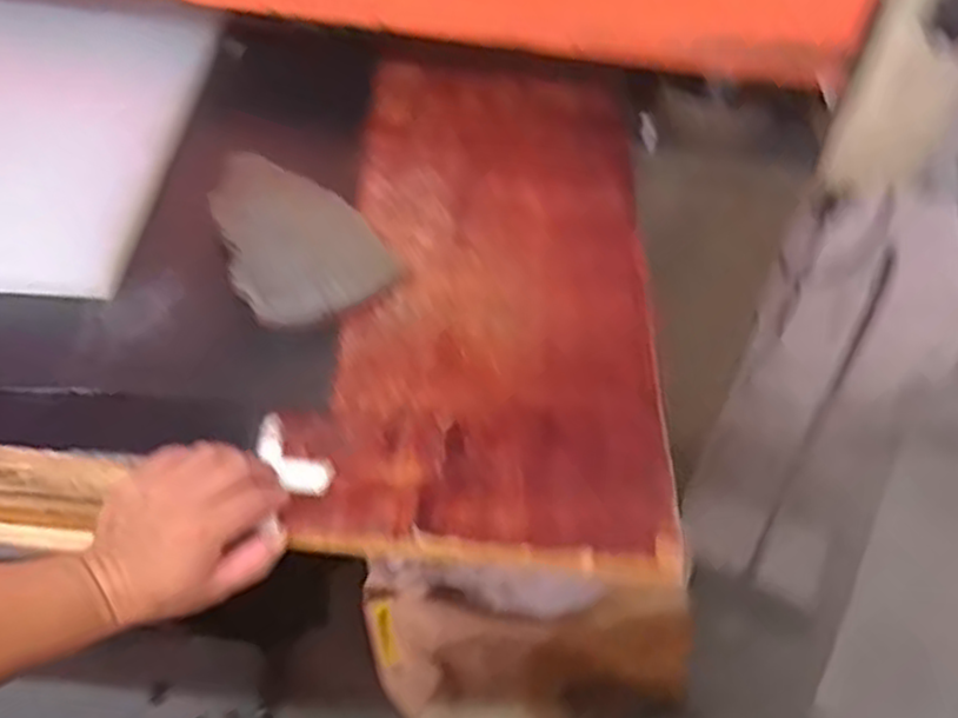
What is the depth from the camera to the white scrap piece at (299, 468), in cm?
59.2
